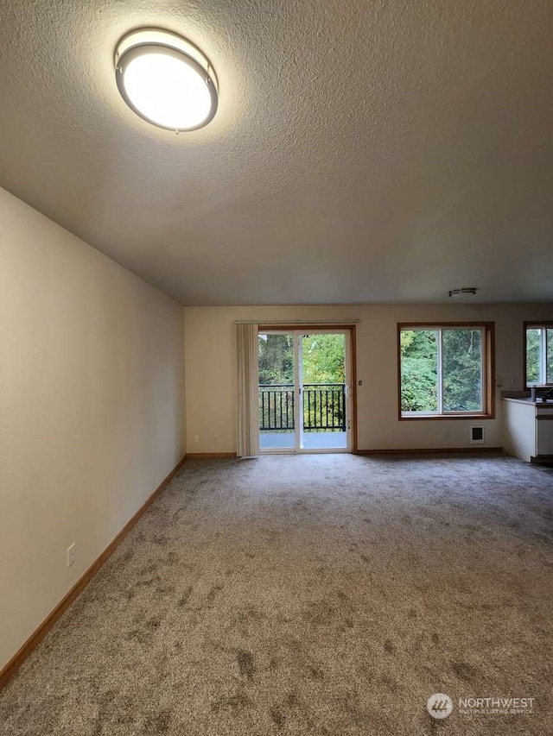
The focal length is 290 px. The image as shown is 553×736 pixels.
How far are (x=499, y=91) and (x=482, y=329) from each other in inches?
177

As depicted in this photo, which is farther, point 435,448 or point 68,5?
point 435,448

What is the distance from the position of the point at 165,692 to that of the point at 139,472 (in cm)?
172

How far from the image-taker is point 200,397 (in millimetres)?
4367

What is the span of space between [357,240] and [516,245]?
120 cm

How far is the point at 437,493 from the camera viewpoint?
10.2 feet

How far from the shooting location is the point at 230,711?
3.87ft

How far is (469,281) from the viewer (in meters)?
3.08

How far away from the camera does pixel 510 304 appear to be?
14.5 feet

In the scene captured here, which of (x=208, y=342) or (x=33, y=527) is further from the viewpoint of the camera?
(x=208, y=342)

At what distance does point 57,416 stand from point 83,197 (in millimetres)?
1178

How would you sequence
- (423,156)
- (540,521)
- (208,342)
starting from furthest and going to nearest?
1. (208,342)
2. (540,521)
3. (423,156)

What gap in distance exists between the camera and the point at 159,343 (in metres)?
3.30

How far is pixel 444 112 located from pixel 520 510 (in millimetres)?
3338

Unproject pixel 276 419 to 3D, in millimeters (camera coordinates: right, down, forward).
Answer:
(7, 818, 4590)

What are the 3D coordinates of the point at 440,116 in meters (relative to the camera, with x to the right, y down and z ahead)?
(0.52, -0.81, 0.93)

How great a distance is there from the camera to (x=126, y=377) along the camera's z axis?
2.52m

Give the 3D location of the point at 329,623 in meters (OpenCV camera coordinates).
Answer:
(0.29, 1.38, 1.57)

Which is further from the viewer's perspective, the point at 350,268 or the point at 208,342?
the point at 208,342

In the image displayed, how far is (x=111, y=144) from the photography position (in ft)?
3.42

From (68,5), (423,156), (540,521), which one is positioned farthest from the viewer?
(540,521)

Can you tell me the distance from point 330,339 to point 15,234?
3.79 meters

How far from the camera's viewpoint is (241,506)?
288cm
